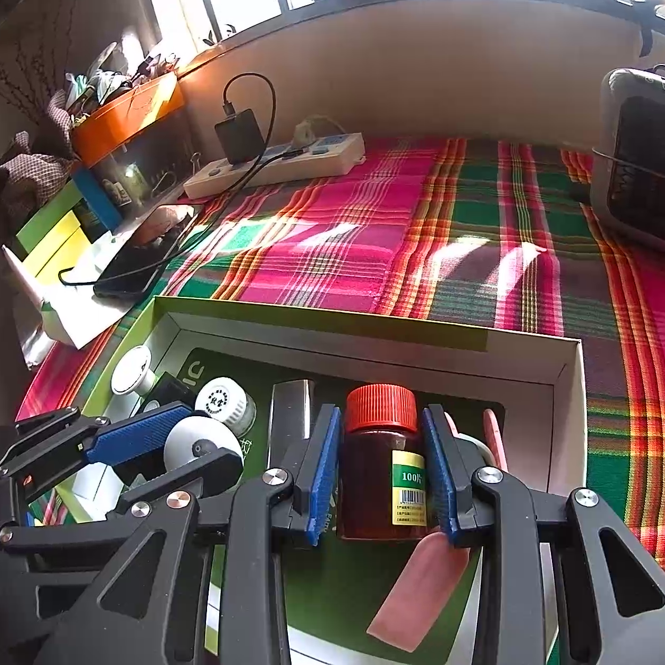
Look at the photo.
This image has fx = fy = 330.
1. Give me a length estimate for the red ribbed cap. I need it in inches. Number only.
1.0
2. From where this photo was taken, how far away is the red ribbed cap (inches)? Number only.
4.4
